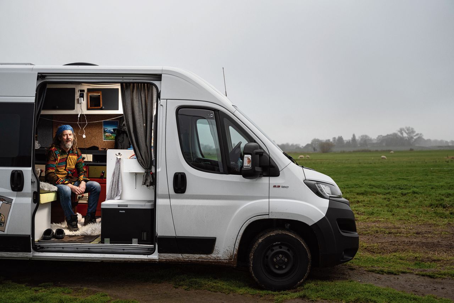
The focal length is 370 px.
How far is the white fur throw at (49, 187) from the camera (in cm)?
541.0
